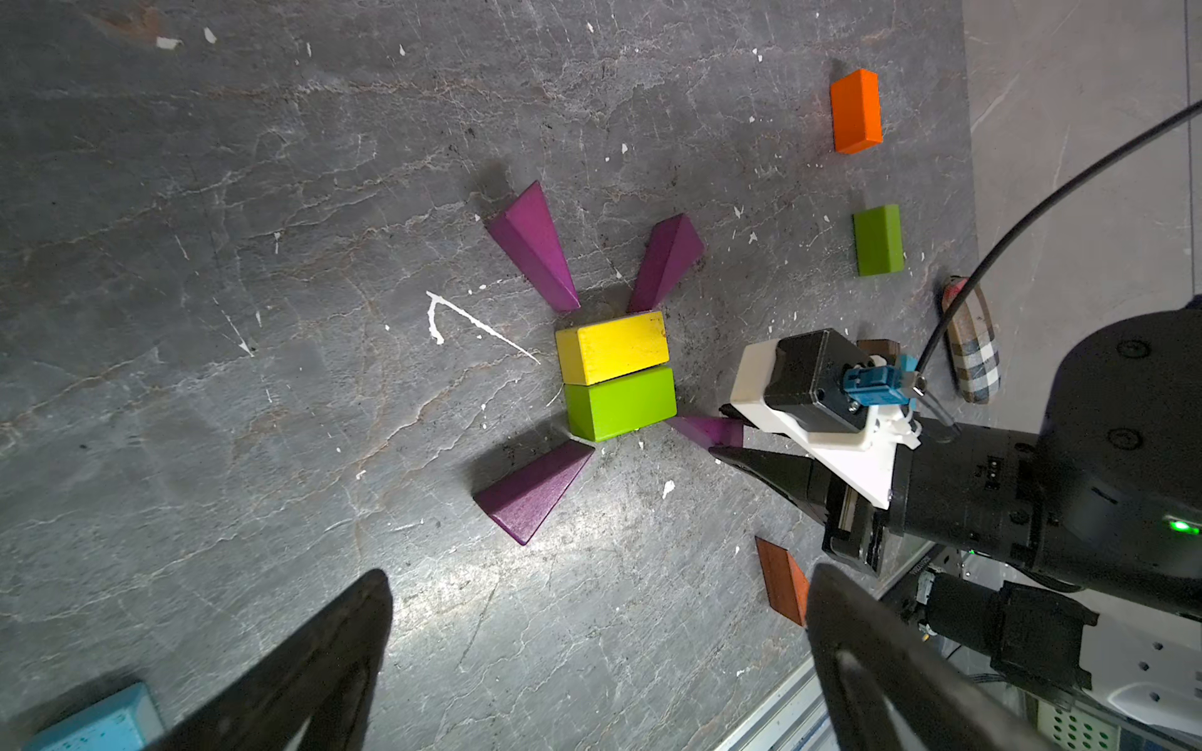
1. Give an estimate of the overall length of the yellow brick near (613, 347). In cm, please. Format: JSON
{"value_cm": 6}
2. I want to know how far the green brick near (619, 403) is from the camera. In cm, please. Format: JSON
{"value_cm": 23}
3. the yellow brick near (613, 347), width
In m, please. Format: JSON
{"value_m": 0.03}
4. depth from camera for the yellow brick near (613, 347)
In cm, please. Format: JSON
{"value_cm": 23}
